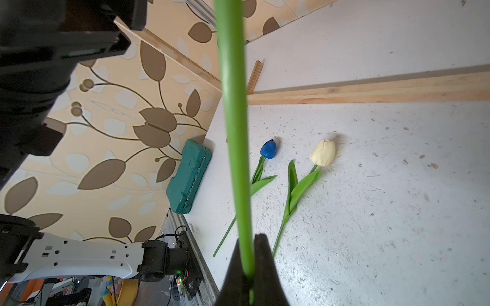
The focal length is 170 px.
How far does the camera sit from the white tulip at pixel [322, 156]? approximately 10.9 in
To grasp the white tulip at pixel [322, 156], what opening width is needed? approximately 1.3 in
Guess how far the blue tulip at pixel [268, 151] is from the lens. approximately 14.9 in
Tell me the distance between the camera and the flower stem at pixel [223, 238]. approximately 17.4 in
